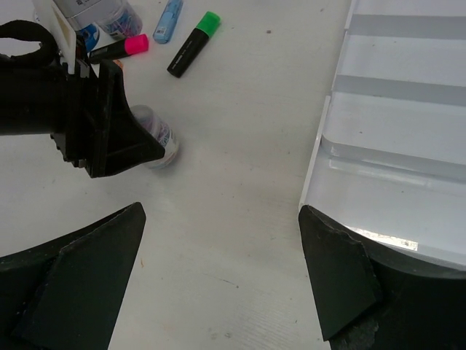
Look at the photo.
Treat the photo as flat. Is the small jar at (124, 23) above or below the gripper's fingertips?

Above

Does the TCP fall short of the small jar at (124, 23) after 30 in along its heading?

No

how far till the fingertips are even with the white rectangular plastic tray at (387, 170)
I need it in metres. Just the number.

0.110

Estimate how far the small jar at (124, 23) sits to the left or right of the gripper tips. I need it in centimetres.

16.4 to the left

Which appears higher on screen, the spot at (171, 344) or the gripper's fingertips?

The gripper's fingertips

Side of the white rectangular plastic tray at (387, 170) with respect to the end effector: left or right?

right

